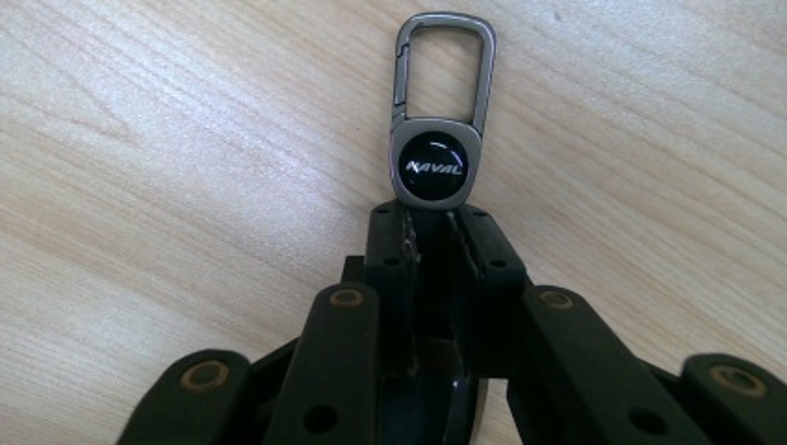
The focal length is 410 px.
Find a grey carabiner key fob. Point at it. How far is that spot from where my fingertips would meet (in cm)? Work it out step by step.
Where the fingertips would meet: pixel (424, 245), depth ≈ 11.2 cm
Grey carabiner key fob: pixel (435, 143), depth ≈ 7.9 cm
Forward = object depth - fingertip depth = 7.9 - 11.2 = -3.3 cm
Right of the fingertips ≈ -0.1 cm
Down from the fingertips ≈ -2.2 cm
Distance = sqrt(forward^2 + right^2 + down^2) = sqrt((-3.3)^2 + (-0.1)^2 + (-2.2)^2) = 4.0 cm
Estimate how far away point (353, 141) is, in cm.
9.9
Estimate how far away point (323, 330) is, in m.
0.064
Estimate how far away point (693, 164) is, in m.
0.101
